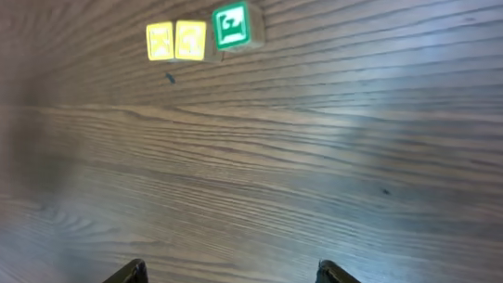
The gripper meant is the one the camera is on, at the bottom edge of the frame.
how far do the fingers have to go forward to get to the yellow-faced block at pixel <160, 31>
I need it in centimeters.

21.7 cm.

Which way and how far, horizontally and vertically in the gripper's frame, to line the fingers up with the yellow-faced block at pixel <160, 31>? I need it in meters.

0.063 m left / 0.070 m up.

